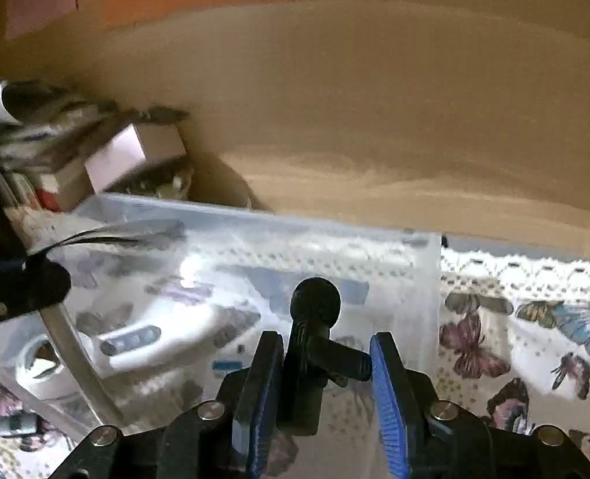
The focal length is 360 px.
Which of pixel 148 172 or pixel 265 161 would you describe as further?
pixel 265 161

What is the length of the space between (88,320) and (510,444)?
0.925ft

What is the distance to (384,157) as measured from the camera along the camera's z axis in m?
0.304

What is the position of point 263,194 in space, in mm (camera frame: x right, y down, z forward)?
(-32, -45, 357)

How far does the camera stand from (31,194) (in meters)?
0.276

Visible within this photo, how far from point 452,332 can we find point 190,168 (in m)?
0.276

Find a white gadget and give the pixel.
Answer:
(147, 336)

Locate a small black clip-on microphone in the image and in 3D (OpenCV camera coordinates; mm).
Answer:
[315,313], at (7, 27, 130)

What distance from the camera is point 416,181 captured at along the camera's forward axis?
0.308 meters

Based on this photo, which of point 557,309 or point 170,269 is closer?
point 557,309

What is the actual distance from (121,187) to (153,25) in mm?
156

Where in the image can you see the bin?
[425,278]

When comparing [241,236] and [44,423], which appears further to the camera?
[241,236]

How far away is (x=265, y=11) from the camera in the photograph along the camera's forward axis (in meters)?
0.251

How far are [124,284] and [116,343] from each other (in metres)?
0.087

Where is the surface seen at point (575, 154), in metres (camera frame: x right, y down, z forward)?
(0.248, -0.081, 0.242)

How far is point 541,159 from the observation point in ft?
0.848

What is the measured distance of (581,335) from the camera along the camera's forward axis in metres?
0.198

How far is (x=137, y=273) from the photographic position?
287 mm

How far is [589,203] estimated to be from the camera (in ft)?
0.857
